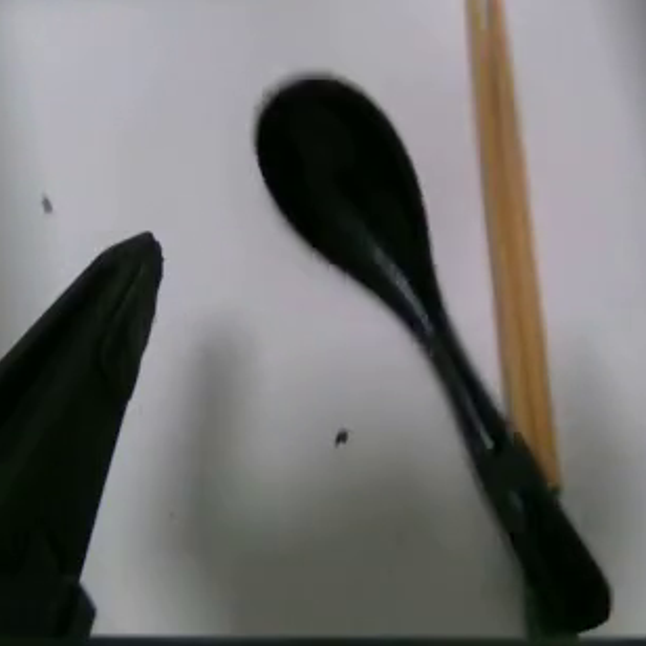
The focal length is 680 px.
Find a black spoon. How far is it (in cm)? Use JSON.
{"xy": [340, 177], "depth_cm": 20.3}
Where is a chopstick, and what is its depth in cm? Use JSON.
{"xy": [527, 386], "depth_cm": 20.4}
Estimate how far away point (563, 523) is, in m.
0.19
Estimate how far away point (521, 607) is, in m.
0.19
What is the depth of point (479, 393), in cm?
19.8
